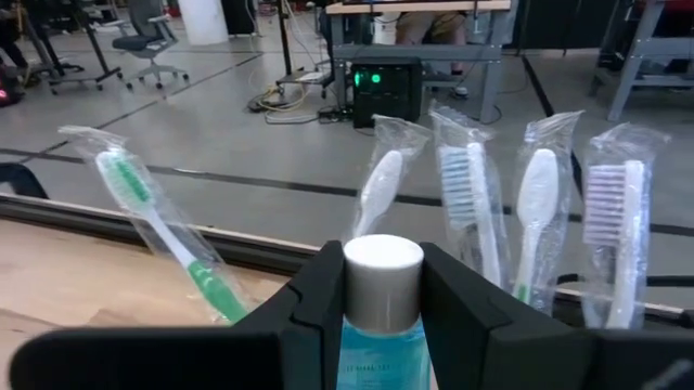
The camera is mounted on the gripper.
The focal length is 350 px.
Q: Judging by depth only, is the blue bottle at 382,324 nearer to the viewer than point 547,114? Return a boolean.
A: true
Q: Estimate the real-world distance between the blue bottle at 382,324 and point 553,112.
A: 11.0 feet
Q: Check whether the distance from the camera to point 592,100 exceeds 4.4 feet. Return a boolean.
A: true
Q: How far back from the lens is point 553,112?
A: 9.4 feet
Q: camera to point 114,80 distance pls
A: 14.2 feet
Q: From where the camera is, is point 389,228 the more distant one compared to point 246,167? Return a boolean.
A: false
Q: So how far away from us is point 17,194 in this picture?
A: 1.5 feet
